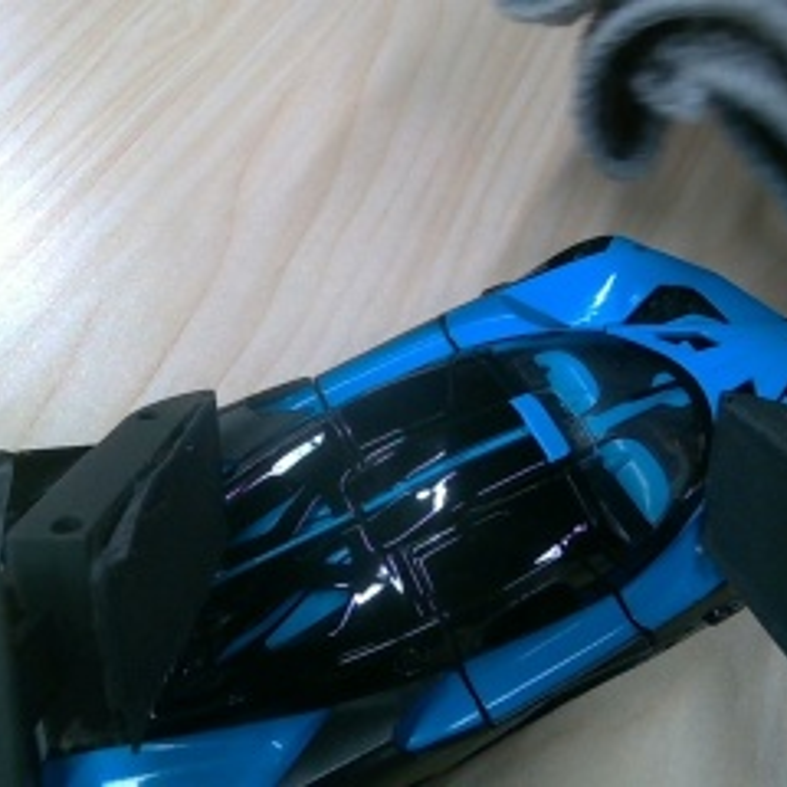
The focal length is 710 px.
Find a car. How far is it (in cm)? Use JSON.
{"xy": [467, 562], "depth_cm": 10.1}
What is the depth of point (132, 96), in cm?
19.5
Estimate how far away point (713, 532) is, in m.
0.09
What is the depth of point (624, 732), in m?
0.12
